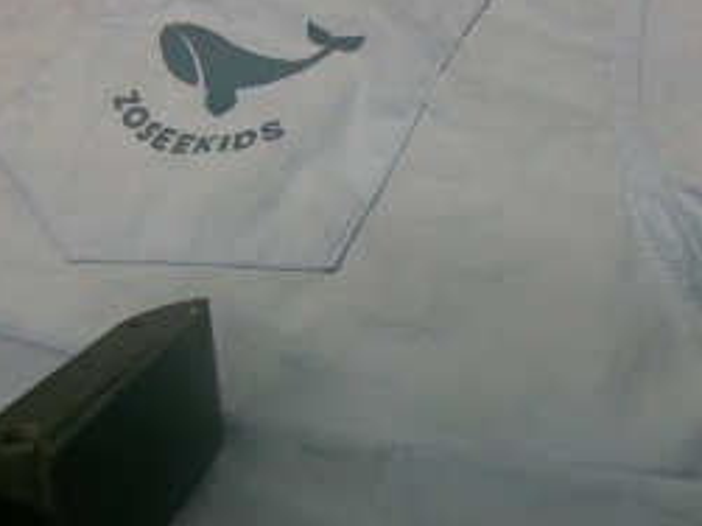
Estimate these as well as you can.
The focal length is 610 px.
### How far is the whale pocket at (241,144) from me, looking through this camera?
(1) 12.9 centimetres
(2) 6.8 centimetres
1

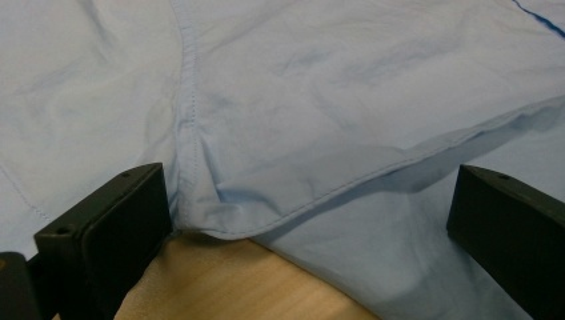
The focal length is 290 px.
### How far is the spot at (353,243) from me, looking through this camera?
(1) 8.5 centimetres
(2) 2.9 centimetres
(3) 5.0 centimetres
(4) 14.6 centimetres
1

